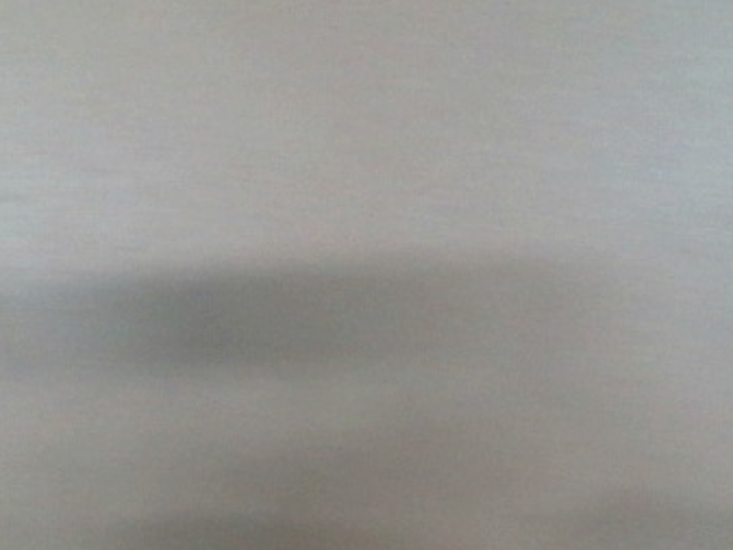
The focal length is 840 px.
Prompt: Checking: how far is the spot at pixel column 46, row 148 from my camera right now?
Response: Looks like 25.6 cm.

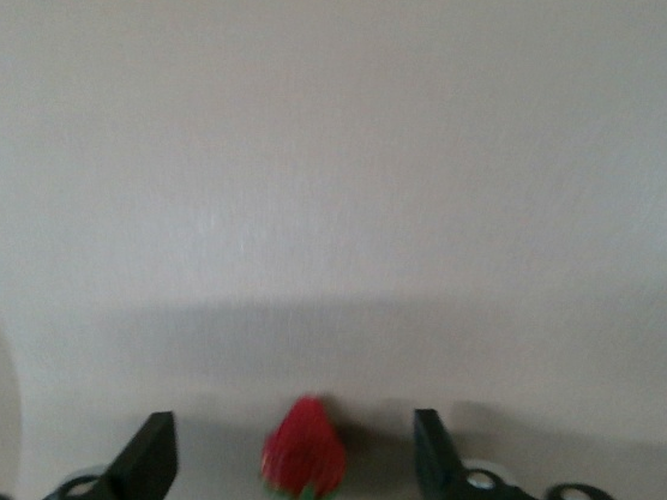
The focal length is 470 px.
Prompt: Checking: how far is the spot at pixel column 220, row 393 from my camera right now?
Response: Looks like 19.3 cm.

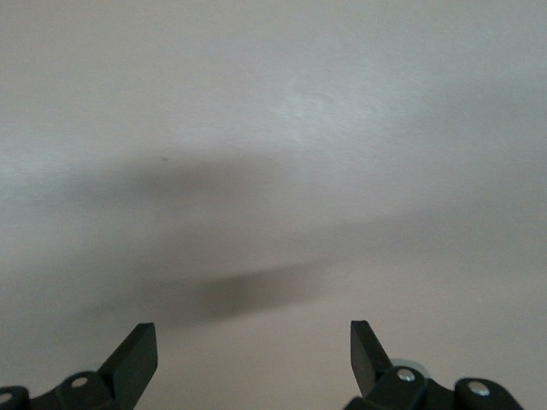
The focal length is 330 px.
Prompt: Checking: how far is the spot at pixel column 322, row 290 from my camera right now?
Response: Looks like 25.6 cm.

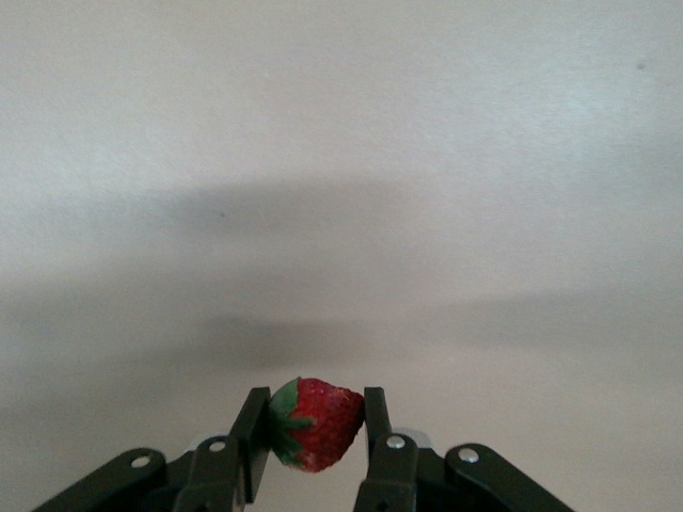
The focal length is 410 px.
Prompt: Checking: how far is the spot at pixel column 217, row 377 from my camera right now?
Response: Looks like 27.1 cm.

